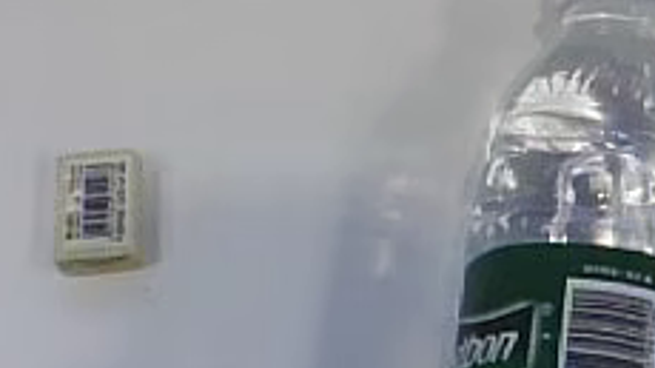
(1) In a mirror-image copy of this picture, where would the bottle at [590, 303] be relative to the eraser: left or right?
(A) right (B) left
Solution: (B)
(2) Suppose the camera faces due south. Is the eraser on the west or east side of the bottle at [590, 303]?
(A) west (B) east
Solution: (B)
